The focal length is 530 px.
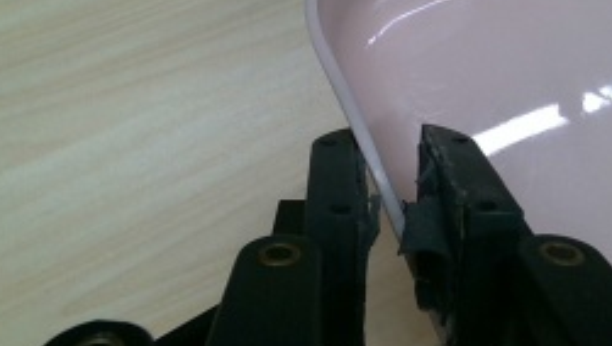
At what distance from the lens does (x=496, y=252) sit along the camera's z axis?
0.08 metres

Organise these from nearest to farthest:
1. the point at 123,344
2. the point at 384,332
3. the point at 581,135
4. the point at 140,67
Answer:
1. the point at 123,344
2. the point at 581,135
3. the point at 384,332
4. the point at 140,67

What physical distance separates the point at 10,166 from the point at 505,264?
201 millimetres

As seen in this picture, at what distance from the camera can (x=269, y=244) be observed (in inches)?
3.04

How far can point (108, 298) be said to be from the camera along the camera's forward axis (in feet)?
0.68

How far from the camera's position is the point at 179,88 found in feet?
0.70

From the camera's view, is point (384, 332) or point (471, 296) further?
point (384, 332)

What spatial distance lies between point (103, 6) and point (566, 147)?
0.19m

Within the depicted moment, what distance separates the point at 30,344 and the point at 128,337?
6.69 inches

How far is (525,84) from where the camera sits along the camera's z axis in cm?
17.3

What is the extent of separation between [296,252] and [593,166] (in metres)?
0.14

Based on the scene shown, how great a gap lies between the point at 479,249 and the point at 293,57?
0.480 ft

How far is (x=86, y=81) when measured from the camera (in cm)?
21.8

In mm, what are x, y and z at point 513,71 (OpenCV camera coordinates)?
(70, -34, 173)

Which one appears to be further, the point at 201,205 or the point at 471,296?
the point at 201,205

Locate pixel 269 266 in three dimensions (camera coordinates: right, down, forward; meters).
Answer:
(-0.005, 0.013, 0.073)

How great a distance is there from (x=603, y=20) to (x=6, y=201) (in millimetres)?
233

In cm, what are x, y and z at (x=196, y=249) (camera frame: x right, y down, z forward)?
(-4.1, 2.9, 20.5)

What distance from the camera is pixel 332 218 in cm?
8.3

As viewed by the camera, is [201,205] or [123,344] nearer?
[123,344]

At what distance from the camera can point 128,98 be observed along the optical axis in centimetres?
21.5

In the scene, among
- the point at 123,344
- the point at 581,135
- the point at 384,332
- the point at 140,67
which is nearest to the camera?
the point at 123,344

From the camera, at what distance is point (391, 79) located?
0.17m
